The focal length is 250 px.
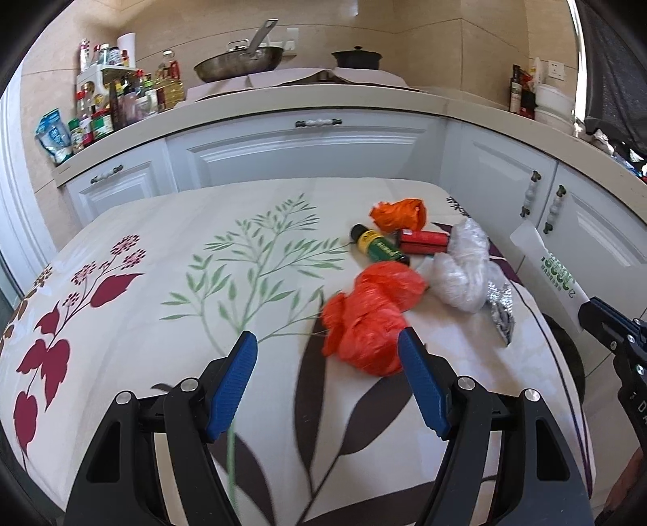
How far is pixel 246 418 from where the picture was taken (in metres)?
0.12

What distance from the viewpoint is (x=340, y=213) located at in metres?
0.31

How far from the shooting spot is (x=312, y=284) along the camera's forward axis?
210 mm

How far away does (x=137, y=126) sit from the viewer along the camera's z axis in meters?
0.40

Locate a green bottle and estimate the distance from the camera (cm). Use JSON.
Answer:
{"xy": [378, 245], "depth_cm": 21.8}

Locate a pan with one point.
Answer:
[239,61]

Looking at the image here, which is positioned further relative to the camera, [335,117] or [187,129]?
[335,117]

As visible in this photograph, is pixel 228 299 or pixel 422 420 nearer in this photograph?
pixel 422 420

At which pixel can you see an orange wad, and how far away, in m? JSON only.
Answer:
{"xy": [398, 215], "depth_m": 0.242}

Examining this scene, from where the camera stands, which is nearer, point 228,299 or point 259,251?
point 228,299

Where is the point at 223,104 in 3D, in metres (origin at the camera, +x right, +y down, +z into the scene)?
(-0.242, -0.389, 0.444)

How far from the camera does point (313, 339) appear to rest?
16.8 centimetres

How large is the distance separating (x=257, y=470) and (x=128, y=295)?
21.6 cm

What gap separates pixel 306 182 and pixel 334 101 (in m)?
0.29

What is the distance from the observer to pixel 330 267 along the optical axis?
0.23 m

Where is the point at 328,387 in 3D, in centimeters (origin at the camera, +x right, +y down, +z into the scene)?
(0.1, 7.1, 14.1)

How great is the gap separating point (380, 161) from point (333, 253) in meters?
0.54

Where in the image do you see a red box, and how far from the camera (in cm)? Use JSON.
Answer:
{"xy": [423, 242], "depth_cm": 22.7}

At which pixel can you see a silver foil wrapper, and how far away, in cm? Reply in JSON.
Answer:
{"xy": [502, 310], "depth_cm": 15.4}

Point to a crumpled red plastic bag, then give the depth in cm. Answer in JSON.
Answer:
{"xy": [370, 320], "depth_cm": 13.1}

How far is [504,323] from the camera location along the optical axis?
148 mm

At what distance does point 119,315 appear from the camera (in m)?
0.18

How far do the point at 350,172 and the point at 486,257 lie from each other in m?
0.56
